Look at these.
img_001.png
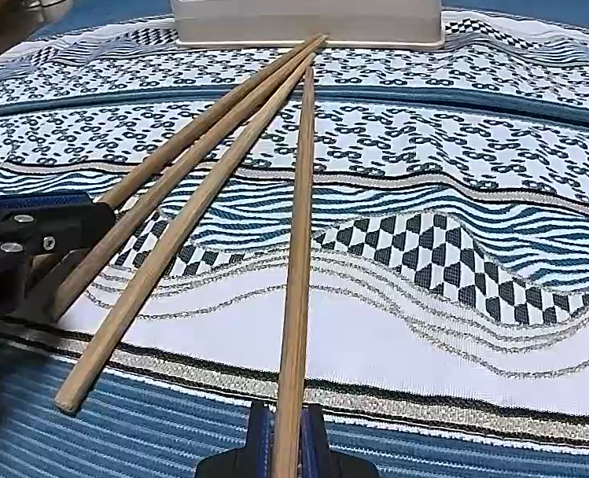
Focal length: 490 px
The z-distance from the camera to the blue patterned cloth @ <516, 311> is 14 centimetres.
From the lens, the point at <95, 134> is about 26 centimetres away.
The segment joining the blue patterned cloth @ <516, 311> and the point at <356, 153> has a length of 10 centimetres.
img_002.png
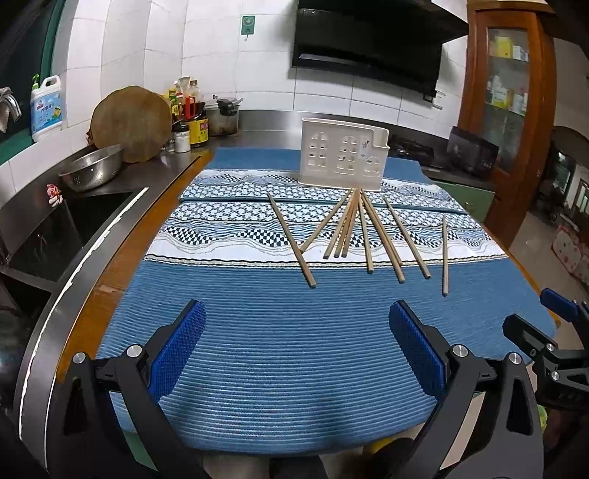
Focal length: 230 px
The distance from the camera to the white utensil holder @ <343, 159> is 45 centimetres.
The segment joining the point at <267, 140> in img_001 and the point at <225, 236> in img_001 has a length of 7 centimetres.
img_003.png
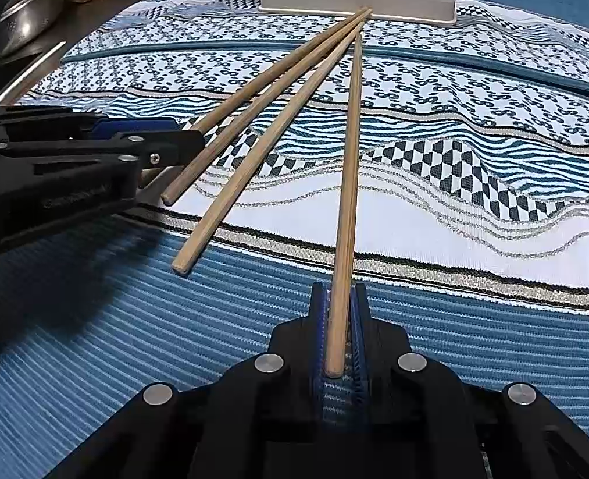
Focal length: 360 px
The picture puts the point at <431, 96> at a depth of 19 centimetres.
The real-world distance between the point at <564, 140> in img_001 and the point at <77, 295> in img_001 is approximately 23 centimetres.
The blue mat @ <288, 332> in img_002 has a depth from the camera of 21 centimetres.
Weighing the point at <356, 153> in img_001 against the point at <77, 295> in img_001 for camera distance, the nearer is the point at <77, 295> in img_001.
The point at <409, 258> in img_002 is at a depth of 31 centimetres.
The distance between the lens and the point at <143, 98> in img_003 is 24 centimetres.
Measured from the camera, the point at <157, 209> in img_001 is 20 centimetres away.
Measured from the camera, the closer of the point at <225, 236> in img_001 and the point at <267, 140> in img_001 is the point at <225, 236> in img_001.
